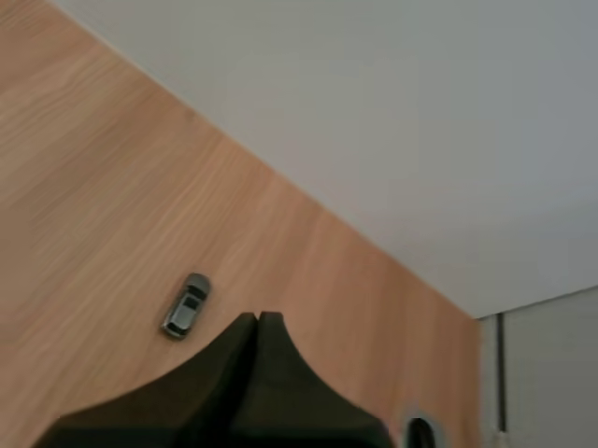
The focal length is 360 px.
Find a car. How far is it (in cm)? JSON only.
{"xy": [190, 301], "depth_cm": 34.1}
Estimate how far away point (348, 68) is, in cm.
35.9
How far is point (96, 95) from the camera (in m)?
0.40
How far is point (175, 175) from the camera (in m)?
0.41
